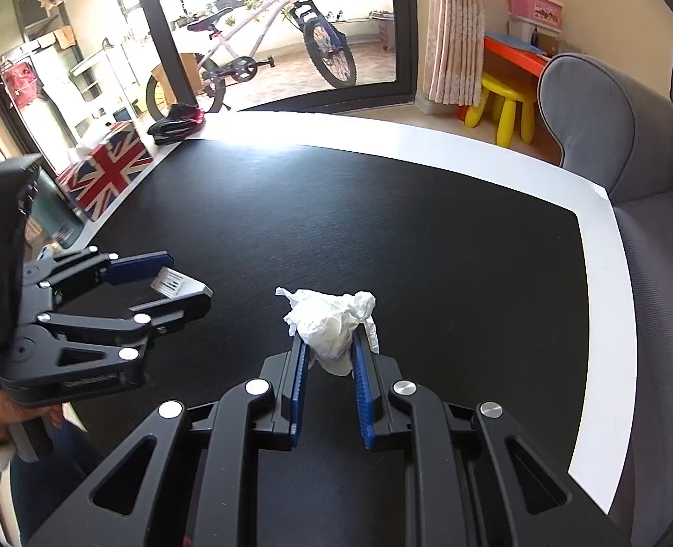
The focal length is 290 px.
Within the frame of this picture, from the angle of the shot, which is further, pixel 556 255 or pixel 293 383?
pixel 556 255

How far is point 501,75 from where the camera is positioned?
2.969 ft

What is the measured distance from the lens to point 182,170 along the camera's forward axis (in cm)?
38.3

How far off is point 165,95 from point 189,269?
5.018 feet

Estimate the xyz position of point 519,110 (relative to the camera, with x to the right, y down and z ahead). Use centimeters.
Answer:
(84.7, -73.2, 94.6)

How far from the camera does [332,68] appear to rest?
1256 millimetres

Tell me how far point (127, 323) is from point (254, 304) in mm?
131

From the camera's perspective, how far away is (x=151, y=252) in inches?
11.53

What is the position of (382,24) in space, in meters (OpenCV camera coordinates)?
(0.400, -2.008, 1.635)

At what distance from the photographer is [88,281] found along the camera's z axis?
0.141 m

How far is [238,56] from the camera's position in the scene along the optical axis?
1.126m

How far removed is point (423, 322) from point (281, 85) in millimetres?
1663

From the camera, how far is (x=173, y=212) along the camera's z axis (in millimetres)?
327

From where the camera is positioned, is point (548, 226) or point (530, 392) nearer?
point (530, 392)

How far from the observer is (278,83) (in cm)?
136.2

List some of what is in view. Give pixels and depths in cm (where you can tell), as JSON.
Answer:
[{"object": "crumpled white tissue", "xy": [330, 322], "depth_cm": 11.8}, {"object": "Union Jack box", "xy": [105, 169], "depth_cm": 33.8}, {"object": "grey sofa", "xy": [643, 185]}, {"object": "black table", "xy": [374, 222], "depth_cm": 27.5}]

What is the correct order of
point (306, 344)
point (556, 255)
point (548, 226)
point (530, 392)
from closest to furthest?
point (306, 344) → point (530, 392) → point (556, 255) → point (548, 226)

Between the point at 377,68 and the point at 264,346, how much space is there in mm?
2065
